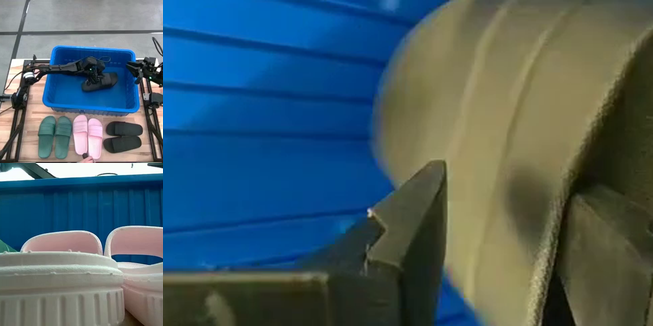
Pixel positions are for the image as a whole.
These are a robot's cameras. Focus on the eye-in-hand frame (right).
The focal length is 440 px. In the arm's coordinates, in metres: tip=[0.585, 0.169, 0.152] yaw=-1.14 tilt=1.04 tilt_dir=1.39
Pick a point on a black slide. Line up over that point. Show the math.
Black slide: at (514, 220)
Where the gripper would land: (496, 179)
Gap right in the image ~ 0.007 m
Gap up in the image ~ -0.010 m
Image right, in the arm's axes = (cos(yaw), sin(yaw)) = (cos(-1.14), sin(-1.14)) = (0.418, -0.909)
Image up, in the arm's axes = (-sin(yaw), cos(yaw)) = (0.909, 0.418)
Move = gap right * image right + gap up * image up = 0.007 * (0.418, -0.909) + (-0.010) * (0.909, 0.418) = (-0.006, -0.011) m
Target = tip + move = (0.585, 0.169) + (-0.006, -0.011) = (0.579, 0.158) m
Length of the move = sqrt((-0.006)**2 + (-0.011)**2) = 0.013 m
Lined up to begin with (within 0.02 m)? 0.013 < 0.02, so yes
